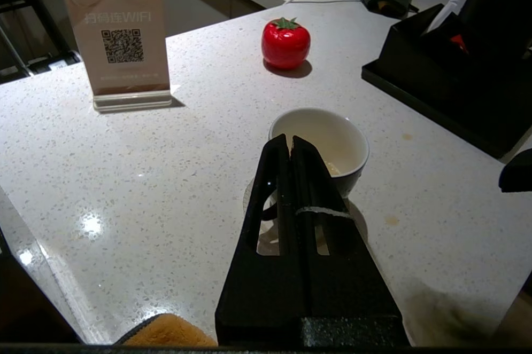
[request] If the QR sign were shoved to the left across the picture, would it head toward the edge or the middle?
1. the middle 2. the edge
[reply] 2
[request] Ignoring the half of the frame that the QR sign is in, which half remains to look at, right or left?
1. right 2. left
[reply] 1
